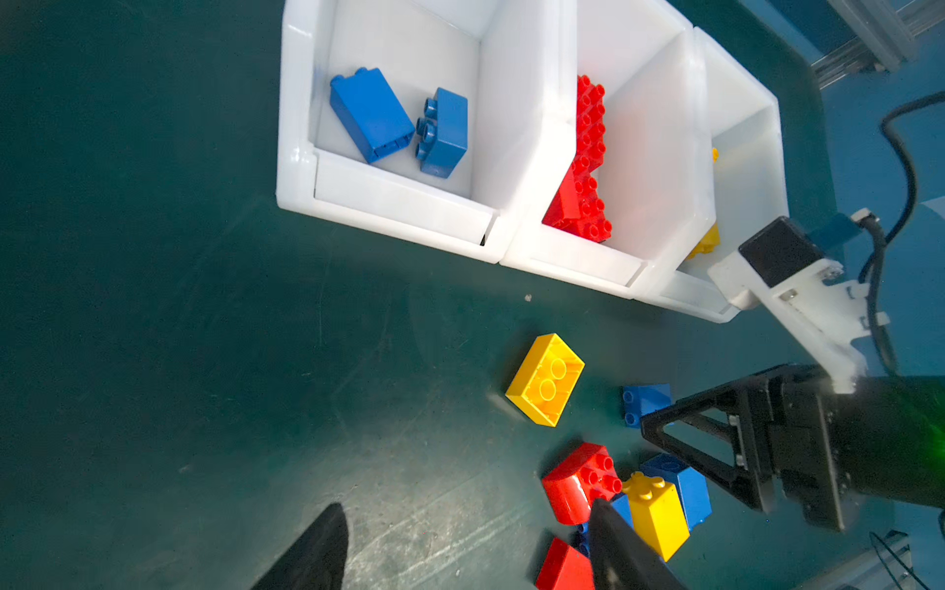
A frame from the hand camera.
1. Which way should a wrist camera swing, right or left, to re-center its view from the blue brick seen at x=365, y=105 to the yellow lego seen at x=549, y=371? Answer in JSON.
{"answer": "right"}
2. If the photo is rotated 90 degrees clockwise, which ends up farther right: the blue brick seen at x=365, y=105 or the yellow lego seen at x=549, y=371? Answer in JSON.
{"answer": "the blue brick"}
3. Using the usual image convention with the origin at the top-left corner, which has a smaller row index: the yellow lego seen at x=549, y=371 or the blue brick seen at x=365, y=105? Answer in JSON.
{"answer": "the blue brick"}
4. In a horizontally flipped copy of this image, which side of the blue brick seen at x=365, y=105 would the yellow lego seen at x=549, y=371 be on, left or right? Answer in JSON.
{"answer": "left"}
